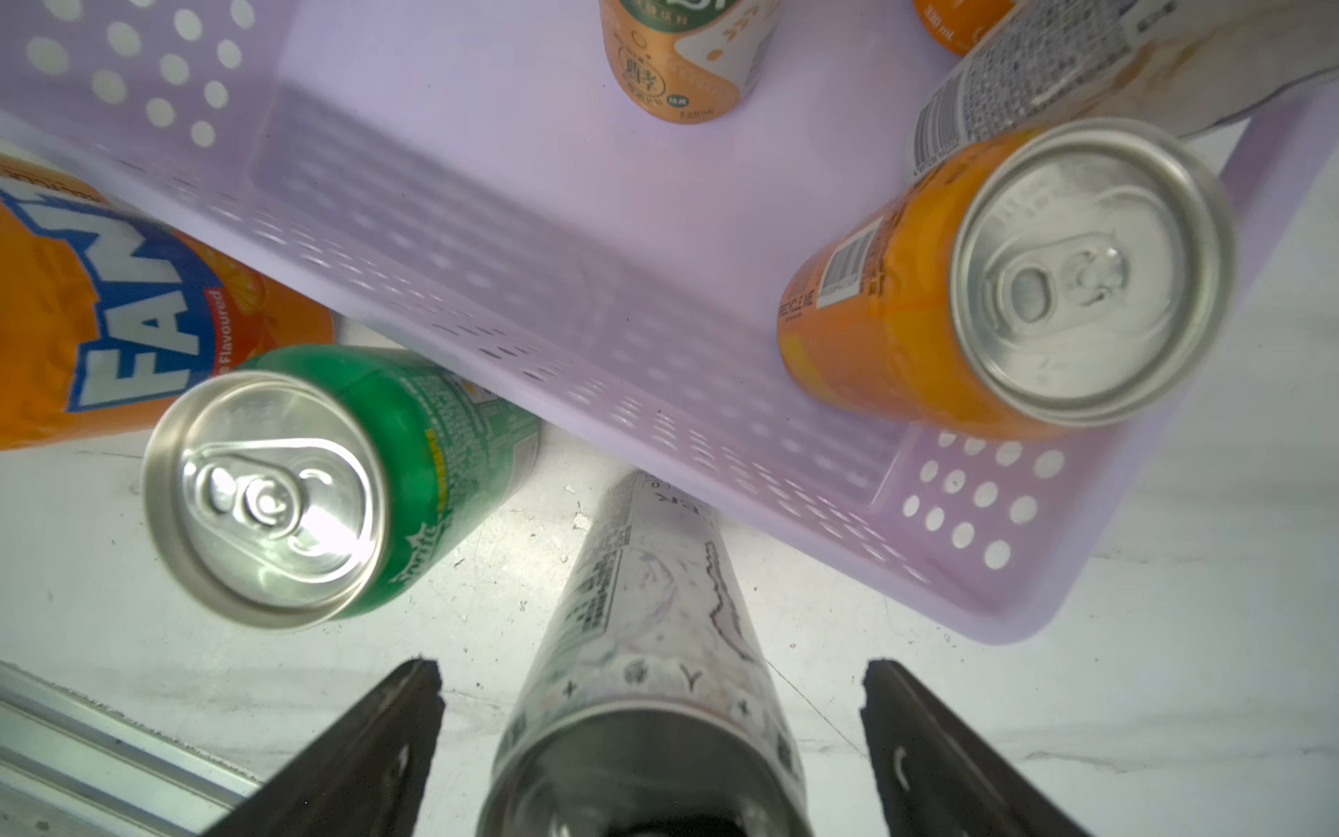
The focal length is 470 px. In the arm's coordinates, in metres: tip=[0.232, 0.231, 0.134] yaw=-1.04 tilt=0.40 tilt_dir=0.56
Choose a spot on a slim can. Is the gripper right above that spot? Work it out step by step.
Slim can: pixel (328, 463)
Going straight down, the gripper lands at: (655, 686)
Gap right in the picture ≈ -0.072 m
Gap up in the picture ≈ 0.041 m
Picture right, in the arm's axes = (cos(yaw), sin(yaw)) = (cos(-1.04), sin(-1.04)) = (0.506, -0.862)
Picture up, in the arm's axes = (-sin(yaw), cos(yaw)) = (0.862, 0.506)
Move = gap right · picture right + gap up · picture up = -0.072 · (0.506, -0.862) + 0.041 · (0.862, 0.506) = (-0.001, 0.083) m
Goal = tip + move = (0.232, 0.231) + (-0.001, 0.083) = (0.231, 0.314) m
Length of the move = √((-0.001)² + 0.083²) = 0.083 m
Lined up (within 0.02 m)? 0.083 ≥ 0.02, so no
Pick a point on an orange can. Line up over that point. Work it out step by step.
Orange can: pixel (1015, 306)
Going straight down, the gripper lands at: (655, 686)
Gap right in the picture ≈ 0.070 m
Gap up in the picture ≈ 0.072 m
Picture right, in the arm's axes = (cos(yaw), sin(yaw)) = (cos(-1.04), sin(-1.04)) = (0.506, -0.862)
Picture up, in the arm's axes = (-sin(yaw), cos(yaw)) = (0.862, 0.506)
Move = gap right · picture right + gap up · picture up = 0.070 · (0.506, -0.862) + 0.072 · (0.862, 0.506) = (0.097, -0.024) m
Goal = tip + move = (0.232, 0.231) + (0.097, -0.024) = (0.329, 0.207) m
Length of the move = √(0.097² + (-0.024)²) = 0.100 m
Lined up already (within 0.02 m)? 0.100 ≥ 0.02, so no
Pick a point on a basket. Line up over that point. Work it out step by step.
Basket: pixel (415, 155)
Going straight down, the gripper lands at: (655, 686)
Gap right in the picture ≈ -0.105 m
Gap up in the picture ≈ 0.150 m
Picture right, in the arm's axes = (cos(yaw), sin(yaw)) = (cos(-1.04), sin(-1.04)) = (0.506, -0.862)
Picture up, in the arm's axes = (-sin(yaw), cos(yaw)) = (0.862, 0.506)
Move = gap right · picture right + gap up · picture up = -0.105 · (0.506, -0.862) + 0.150 · (0.862, 0.506) = (0.076, 0.166) m
Goal = tip + move = (0.232, 0.231) + (0.076, 0.166) = (0.308, 0.397) m
Length of the move = √(0.076² + 0.166²) = 0.183 m
Lined up already (within 0.02 m)? 0.183 ≥ 0.02, so no
